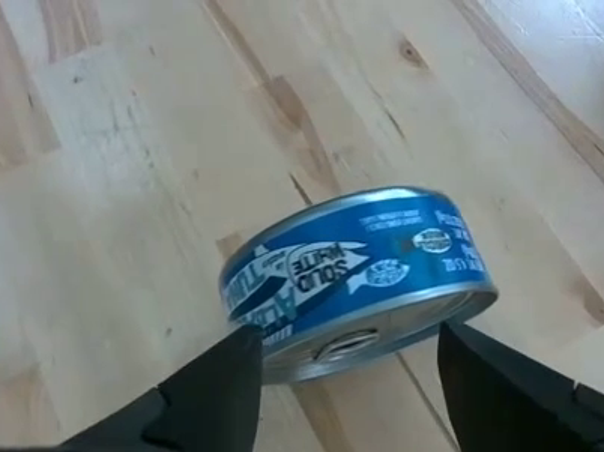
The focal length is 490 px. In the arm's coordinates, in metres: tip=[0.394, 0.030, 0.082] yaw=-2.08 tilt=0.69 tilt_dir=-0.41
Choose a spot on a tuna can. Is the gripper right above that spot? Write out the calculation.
Tuna can: at (349, 280)
Spot straight below the gripper: (360, 385)
Gap right in the picture ≈ -0.002 m
Gap up in the picture ≈ 0.017 m
Picture right, in the arm's axes = (cos(yaw), sin(yaw)) = (cos(-2.08), sin(-2.08)) = (-0.487, -0.873)
Picture up, in the arm's axes = (-sin(yaw), cos(yaw)) = (0.873, -0.487)
Move = gap right × picture right + gap up × picture up = -0.002 × (-0.487, -0.873) + 0.017 × (0.873, -0.487) = (0.016, -0.007) m
New position = tip + move = (0.394, 0.030) + (0.016, -0.007) = (0.410, 0.023) m
Length of the move = √(0.016² + (-0.007)²) = 0.017 m
Lined up (within 0.02 m)? 0.017 < 0.02, so yes
